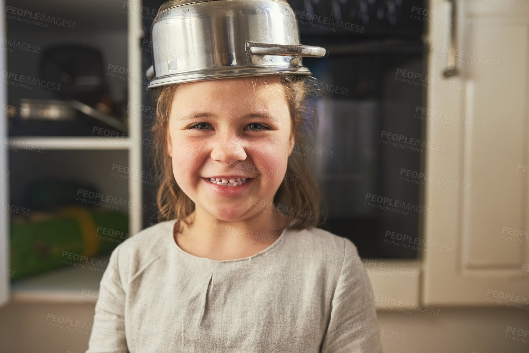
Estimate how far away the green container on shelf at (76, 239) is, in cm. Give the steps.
Endpoints: (10, 251), (128, 220)
Actual size: about 34.6 cm
Apparent size = sqrt((128 - 10)^2 + (251 - 220)^2) = 122 px
Focal length: about 400 px
Depth = focal length * actual size / apparent size = 400 * 34.6 / 122 = 113.4 cm
